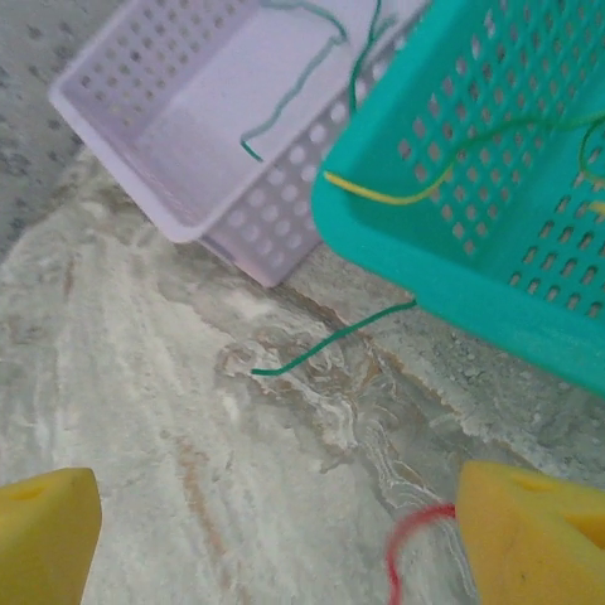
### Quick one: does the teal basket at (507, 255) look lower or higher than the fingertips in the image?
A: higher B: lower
A

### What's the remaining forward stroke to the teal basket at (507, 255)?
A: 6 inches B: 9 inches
A

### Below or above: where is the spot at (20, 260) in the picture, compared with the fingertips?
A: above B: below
A

